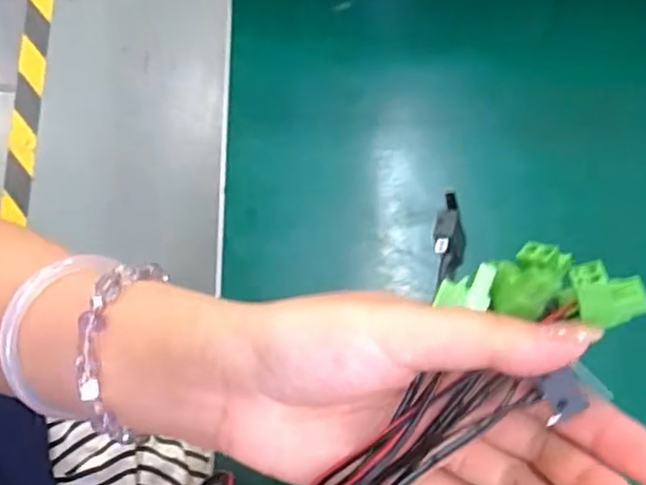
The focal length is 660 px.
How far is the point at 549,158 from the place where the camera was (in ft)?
1.08

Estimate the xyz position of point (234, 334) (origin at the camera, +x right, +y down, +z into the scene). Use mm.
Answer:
(-26, 28, 195)

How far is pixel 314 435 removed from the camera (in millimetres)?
201

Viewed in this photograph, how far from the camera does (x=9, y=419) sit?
371mm

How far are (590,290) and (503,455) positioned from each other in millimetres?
65

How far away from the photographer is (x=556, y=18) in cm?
35.5

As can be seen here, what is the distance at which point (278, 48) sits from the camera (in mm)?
357

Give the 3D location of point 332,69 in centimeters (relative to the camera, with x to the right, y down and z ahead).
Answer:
(0.5, -8.6, 35.9)

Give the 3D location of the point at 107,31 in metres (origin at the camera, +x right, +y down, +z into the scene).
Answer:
(-0.463, -0.439, 1.516)

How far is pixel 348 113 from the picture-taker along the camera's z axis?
0.35 m

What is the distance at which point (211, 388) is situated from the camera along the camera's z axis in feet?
0.65

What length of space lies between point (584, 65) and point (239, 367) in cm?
24.8

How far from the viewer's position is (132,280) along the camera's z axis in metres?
0.24

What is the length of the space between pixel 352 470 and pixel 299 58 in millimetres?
225

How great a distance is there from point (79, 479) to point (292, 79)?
0.904 feet

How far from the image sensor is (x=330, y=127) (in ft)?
1.15
